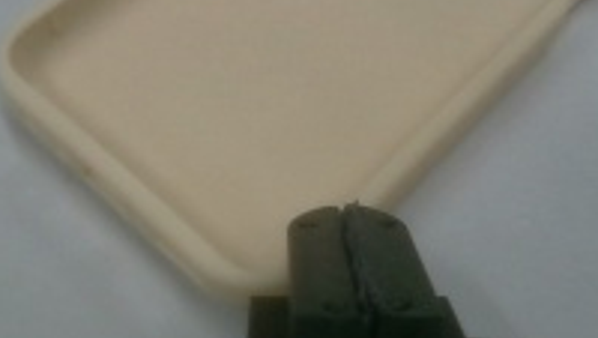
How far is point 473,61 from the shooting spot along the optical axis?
14.8cm

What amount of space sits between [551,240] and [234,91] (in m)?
0.070

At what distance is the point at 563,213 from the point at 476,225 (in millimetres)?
18

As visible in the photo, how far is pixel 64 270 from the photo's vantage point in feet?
0.405

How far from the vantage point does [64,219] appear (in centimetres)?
12.9

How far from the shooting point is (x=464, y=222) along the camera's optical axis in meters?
0.129

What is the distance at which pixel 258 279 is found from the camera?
0.330ft

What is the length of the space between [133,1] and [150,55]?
19 millimetres

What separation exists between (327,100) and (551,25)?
0.058m

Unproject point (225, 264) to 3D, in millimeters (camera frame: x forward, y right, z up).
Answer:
(101, -11, -15)

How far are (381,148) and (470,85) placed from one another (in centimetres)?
3.1

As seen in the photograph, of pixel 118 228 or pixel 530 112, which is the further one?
pixel 530 112

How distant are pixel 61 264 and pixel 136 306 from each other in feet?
0.068

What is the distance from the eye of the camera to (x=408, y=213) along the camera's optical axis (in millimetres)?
118

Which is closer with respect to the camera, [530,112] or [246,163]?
[246,163]

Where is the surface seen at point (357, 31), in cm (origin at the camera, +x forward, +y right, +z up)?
(14.6, 1.3, 3.0)

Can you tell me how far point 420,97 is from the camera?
0.138m

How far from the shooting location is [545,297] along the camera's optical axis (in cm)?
12.2

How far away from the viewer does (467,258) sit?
12.6cm

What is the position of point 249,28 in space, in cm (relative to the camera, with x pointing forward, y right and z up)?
(14.6, -1.1, 3.1)

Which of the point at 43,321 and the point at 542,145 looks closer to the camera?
the point at 43,321
